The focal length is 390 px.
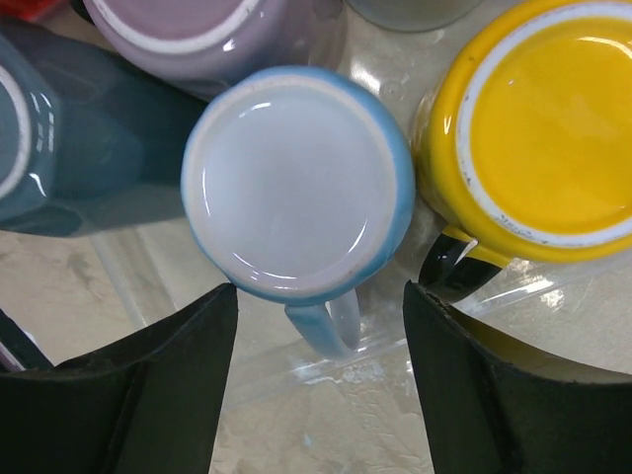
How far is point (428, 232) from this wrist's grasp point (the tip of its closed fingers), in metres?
0.086

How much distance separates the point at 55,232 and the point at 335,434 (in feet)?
0.620

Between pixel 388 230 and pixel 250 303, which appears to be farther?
pixel 250 303

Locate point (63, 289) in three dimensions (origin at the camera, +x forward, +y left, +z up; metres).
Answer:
(0.256, 0.173, -0.031)

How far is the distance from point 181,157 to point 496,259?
13.3 centimetres

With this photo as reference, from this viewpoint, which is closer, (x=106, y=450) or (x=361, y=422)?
(x=106, y=450)

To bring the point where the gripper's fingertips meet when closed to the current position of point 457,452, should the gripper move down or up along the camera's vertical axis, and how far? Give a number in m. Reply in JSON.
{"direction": "down", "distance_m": 0.030}

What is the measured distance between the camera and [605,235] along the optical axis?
11.6 cm

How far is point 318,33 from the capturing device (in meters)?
0.160

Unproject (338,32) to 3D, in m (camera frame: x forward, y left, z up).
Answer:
(0.196, -0.007, 0.107)

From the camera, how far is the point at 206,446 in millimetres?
109

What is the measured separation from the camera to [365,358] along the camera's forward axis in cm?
22.8

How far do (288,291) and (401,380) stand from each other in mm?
128

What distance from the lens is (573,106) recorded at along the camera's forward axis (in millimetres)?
111

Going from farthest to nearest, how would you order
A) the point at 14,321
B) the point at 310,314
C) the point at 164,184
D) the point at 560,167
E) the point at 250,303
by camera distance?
the point at 14,321 > the point at 250,303 > the point at 164,184 > the point at 310,314 > the point at 560,167

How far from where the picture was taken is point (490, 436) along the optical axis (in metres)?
0.070

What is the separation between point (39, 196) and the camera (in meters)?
0.120

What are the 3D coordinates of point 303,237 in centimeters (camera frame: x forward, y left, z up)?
(12.7, 0.7, 0.2)

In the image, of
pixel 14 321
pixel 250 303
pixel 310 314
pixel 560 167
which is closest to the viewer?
pixel 560 167

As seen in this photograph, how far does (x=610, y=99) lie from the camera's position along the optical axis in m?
0.109

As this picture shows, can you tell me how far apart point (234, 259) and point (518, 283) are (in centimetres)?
15.4

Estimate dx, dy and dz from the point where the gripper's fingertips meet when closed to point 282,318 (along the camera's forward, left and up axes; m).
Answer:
(0.083, 0.023, -0.027)

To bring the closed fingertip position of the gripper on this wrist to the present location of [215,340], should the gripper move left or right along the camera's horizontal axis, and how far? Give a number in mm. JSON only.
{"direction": "left", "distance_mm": 31}

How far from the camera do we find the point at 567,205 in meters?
0.116

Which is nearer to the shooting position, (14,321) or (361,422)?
(361,422)

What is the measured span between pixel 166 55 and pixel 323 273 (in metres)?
0.090

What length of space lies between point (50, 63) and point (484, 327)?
149 mm
